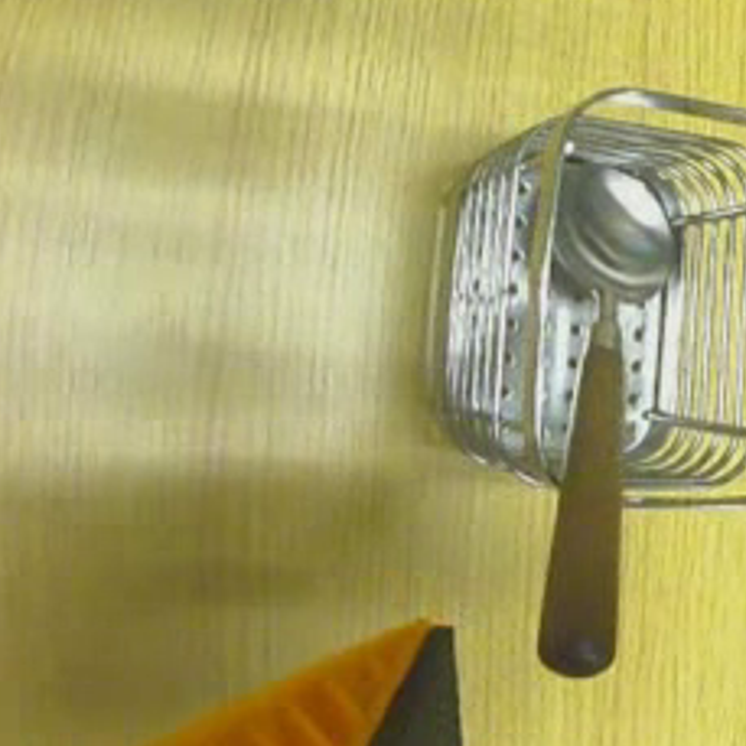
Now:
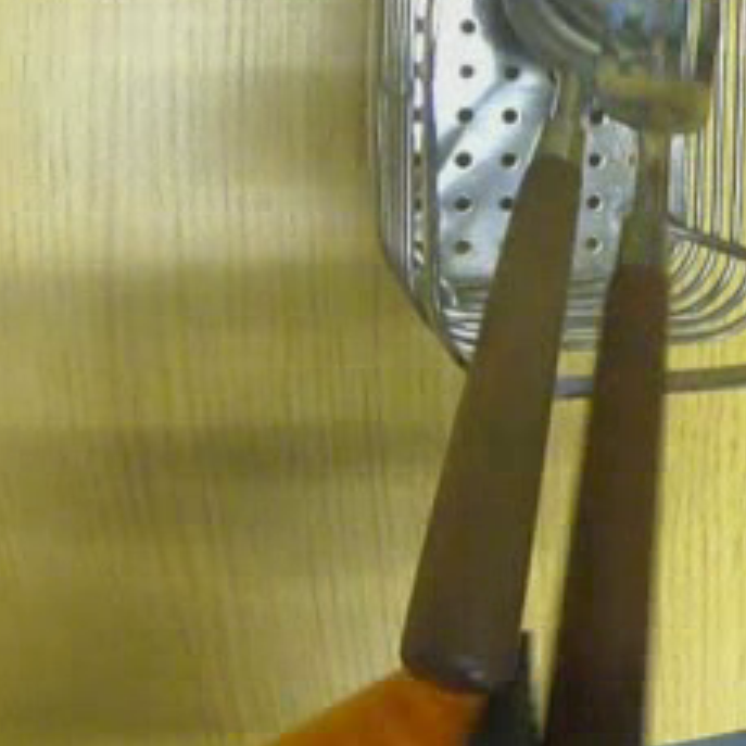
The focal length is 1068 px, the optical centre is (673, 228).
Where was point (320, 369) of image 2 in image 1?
[375, 521]
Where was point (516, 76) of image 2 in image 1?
[552, 300]
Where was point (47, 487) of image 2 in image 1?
[131, 601]
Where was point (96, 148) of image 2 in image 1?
[211, 323]
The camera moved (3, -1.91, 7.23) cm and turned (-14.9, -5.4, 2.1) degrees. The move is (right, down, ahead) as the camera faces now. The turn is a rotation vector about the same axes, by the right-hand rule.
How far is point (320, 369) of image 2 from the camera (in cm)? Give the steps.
Match in image 1: (375, 521)
Lens distortion: too large to triangulate
Estimated depth ~ 25.3 cm
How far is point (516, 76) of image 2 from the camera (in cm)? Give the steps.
Match in image 1: (552, 300)
Lens distortion: too large to triangulate
Estimated depth ~ 24.2 cm
